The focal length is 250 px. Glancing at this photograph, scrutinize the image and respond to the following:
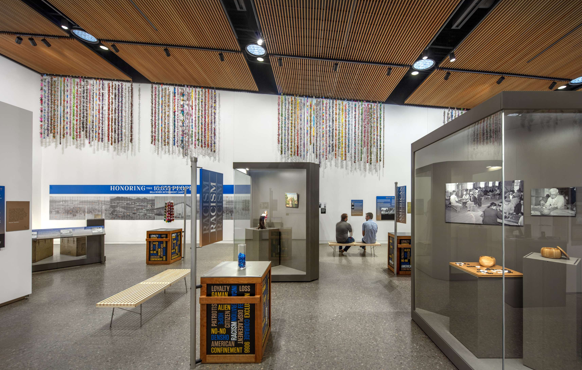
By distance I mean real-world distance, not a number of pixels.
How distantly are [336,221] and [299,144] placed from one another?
309 cm

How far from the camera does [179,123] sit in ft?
29.6

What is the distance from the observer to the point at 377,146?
9334mm

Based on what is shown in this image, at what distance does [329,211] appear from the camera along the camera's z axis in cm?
919

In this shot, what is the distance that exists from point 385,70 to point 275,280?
229 inches

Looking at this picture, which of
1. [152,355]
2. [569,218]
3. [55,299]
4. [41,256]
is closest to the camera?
[569,218]

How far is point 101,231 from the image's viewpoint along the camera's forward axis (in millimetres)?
6335

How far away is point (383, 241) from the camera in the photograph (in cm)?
945

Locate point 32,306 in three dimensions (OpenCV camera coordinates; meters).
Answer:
(-4.00, 1.88, 3.83)

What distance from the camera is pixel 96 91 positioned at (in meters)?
8.84

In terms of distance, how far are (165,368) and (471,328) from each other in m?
3.01

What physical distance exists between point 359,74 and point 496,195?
5.62 metres

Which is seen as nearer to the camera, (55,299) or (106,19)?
(55,299)

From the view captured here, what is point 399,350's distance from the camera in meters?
2.76

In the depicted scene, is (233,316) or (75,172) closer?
(233,316)

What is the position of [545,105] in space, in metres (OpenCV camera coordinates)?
(1.97, -0.62, 1.98)

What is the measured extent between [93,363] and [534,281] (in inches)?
161

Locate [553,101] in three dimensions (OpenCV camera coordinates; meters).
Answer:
(2.05, -0.65, 1.99)

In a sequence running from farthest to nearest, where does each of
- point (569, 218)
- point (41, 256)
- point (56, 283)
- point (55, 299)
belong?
point (41, 256) > point (56, 283) > point (55, 299) > point (569, 218)

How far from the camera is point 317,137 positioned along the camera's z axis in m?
9.08

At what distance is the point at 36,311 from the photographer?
3.68 meters

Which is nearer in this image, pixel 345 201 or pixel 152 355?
pixel 152 355

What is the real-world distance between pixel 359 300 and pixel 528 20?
18.7ft
